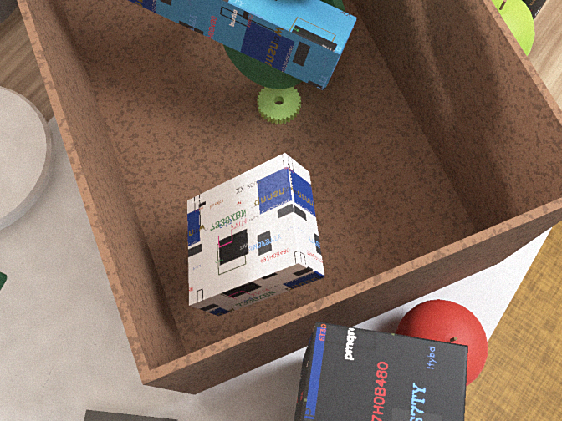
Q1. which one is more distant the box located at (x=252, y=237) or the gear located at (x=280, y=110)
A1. The gear

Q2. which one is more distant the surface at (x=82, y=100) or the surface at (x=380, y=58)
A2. The surface at (x=380, y=58)

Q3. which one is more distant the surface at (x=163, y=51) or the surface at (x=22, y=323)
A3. The surface at (x=163, y=51)

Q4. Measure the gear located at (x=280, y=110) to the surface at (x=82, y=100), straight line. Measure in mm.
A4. About 162 mm

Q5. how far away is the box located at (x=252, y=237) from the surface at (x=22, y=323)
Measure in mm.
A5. About 222 mm

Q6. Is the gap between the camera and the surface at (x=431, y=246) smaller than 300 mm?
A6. Nope

